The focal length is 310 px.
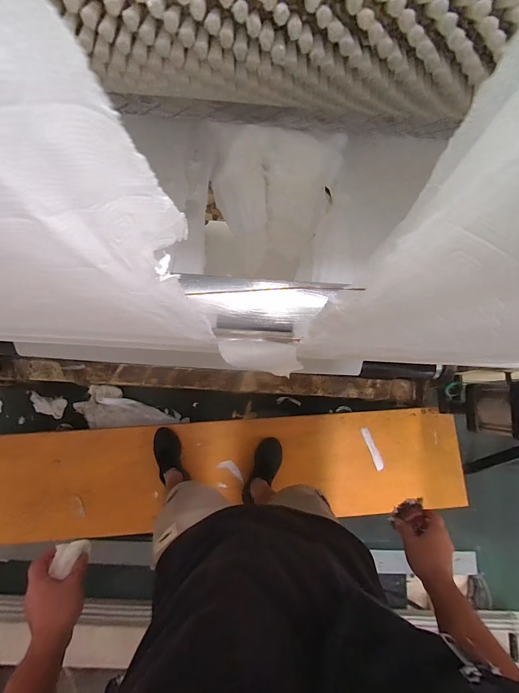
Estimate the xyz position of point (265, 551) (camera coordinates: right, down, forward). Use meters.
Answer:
(0.008, 0.266, 0.407)

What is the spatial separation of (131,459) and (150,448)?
9.1cm

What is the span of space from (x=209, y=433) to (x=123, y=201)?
1344 mm

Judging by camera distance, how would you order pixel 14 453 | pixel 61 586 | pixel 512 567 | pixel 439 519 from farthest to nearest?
pixel 512 567
pixel 14 453
pixel 439 519
pixel 61 586

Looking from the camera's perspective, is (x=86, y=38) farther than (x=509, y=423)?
No

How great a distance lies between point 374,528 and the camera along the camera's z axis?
1298 millimetres

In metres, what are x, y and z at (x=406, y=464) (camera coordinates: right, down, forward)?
(0.643, 0.513, 1.368)

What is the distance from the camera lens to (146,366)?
5.003 feet

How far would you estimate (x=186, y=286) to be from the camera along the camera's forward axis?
0.345m

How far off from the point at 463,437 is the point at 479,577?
66.5 cm

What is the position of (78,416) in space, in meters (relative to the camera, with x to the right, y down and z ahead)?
(-0.950, 0.369, 1.650)

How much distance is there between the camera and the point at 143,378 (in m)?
1.536

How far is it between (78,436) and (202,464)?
1.858ft

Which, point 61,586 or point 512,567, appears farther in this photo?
point 512,567

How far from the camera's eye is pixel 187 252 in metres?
0.416

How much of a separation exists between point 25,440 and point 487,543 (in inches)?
94.63

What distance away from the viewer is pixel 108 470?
1.385 metres

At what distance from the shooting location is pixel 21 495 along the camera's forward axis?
1.278 m

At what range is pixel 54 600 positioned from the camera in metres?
0.473

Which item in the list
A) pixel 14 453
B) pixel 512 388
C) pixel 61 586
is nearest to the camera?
pixel 61 586

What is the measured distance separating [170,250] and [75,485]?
4.414ft

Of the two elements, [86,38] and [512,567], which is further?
[512,567]

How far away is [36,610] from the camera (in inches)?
18.34
